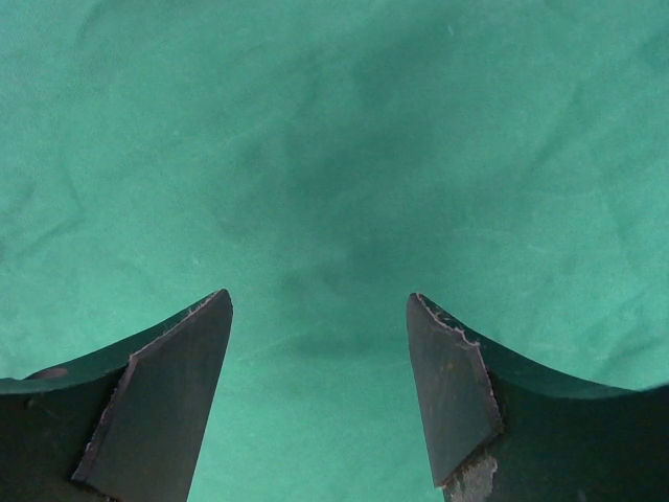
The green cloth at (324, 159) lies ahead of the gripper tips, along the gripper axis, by 0.058 meters.
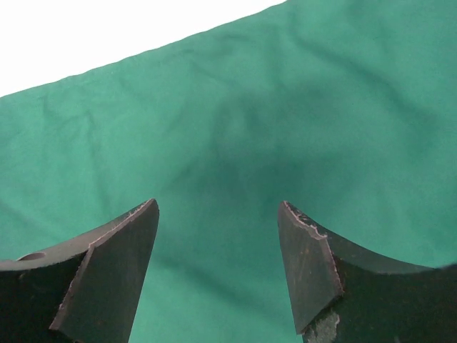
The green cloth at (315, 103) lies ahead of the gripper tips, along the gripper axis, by 0.070 meters.
